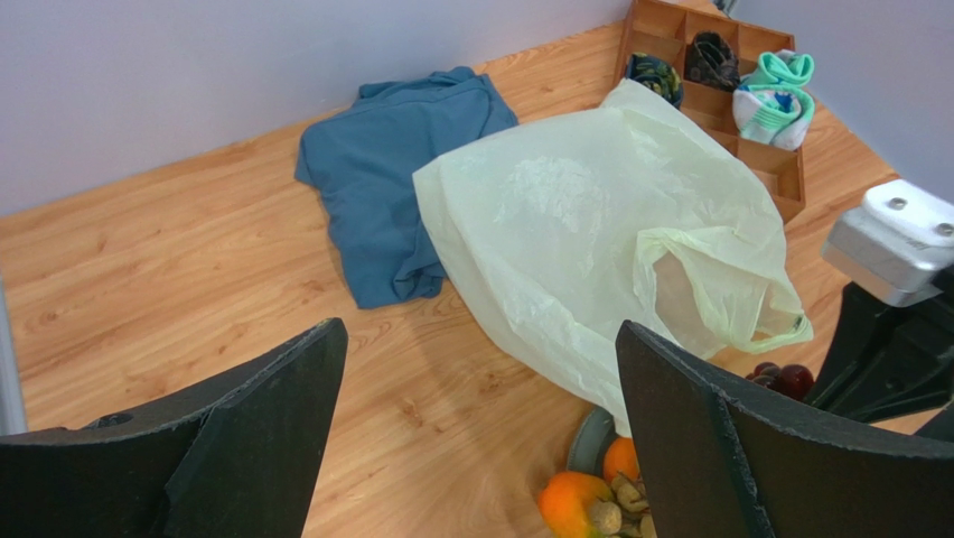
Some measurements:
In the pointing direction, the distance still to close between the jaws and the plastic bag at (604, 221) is 253 mm.
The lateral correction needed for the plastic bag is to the right.
